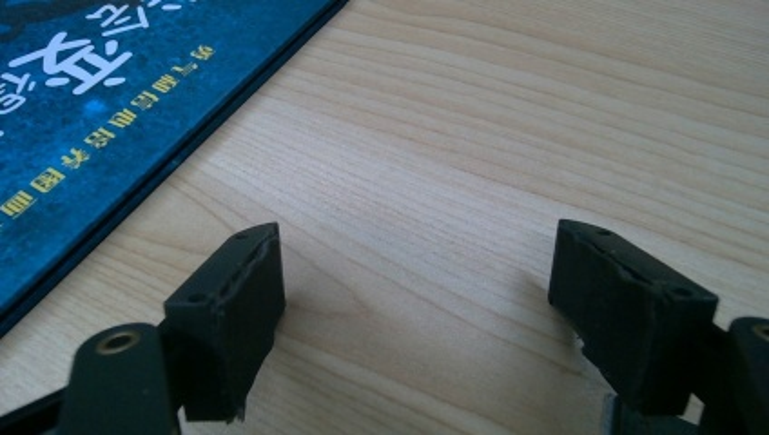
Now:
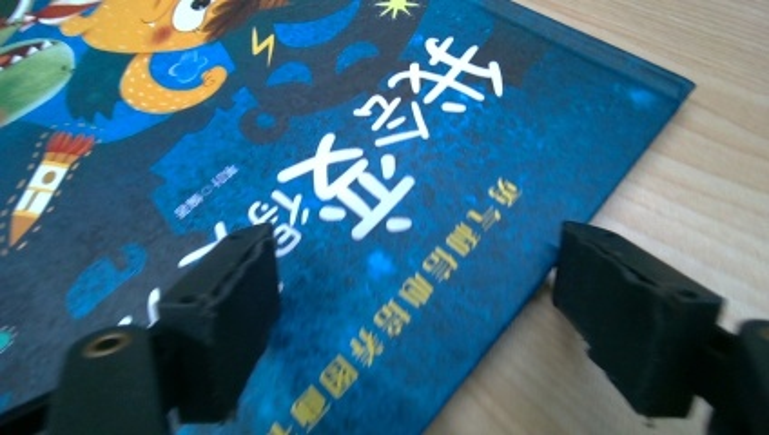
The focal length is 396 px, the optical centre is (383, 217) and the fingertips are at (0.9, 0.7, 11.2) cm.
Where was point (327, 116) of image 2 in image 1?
[61, 21]
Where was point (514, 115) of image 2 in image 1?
[218, 7]
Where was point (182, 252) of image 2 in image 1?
out of view
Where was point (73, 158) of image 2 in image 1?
out of view
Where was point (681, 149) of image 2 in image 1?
[348, 23]
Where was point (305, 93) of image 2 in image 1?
[42, 8]
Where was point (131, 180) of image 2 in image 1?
out of view
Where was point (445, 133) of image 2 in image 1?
[162, 23]
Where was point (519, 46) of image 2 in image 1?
out of view
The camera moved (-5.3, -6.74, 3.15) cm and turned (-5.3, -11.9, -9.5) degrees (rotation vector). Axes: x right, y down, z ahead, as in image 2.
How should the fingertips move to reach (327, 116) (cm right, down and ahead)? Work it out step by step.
Match in image 1: (61, 21)
Lens distortion: small
Without the rotation = (61, 21) rotated by (5.3, 11.9, 9.5) degrees = (201, -40)
Shift in y = -40 - 116 = -156 px
Pixels from centre = -40 - 217 = -257 px
Depth = (focal length · move down - pixels from centre · move ahead) / shift = (396 · (-6.74) - (-257) · 3.15) / (-156) = (-2669.04 - (-809.55)) / (-156) = -1859.49 / (-156) = 11.9 cm
Right of the camera = (x - centre x) · depth / focal length = (327 - 383) · 11.9 / 396 = -1.7 cm
Down from the camera = (y - centre y) · depth / focal length = (116 - 217) · 11.9 / 396 = -3.0 cm
Offset = (right, down, depth) - fingertips = (-1.7, -3.0, 11.9) - (0.9, 0.7, 11.2) = (-2.6, -3.7, 0.7) cm
Would the fingertips close on that exact spot? no
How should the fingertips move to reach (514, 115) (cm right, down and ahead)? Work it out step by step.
Match in image 1: (218, 7)
Lens distortion: small
Without the rotation = (218, 7) rotated by (5.3, 11.9, 9.5) degrees = (340, -47)
Shift in x = 340 - 514 = -174 px
Pixels from centre = 340 - 383 = -43 px
Depth = (focal length · move right - pixels from centre · move ahead) / shift = (396 · (-5.3) - (-43) · 3.15) / (-174) = (-2098.8 - (-135.45)) / (-174) = -1963.35 / (-174) = 11.3 cm
Right of the camera = (x - centre x) · depth / focal length = (514 - 383) · 11.3 / 396 = 3.7 cm
Down from the camera = (y - centre y) · depth / focal length = (115 - 217) · 11.3 / 396 = -2.9 cm
Offset = (right, down, depth) - fingertips = (3.7, -2.9, 11.3) - (0.9, 0.7, 11.2) = (2.8, -3.6, 0.1) cm
Would the fingertips close on that exact spot? no
